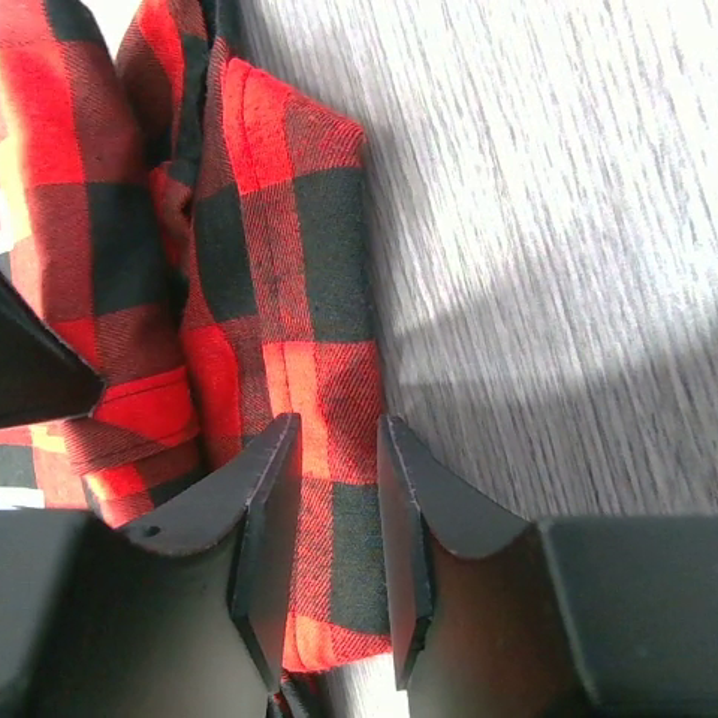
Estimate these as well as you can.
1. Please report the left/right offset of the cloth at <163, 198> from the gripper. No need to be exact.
2 in to the left, more or less.
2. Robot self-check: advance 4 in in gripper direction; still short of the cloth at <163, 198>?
No
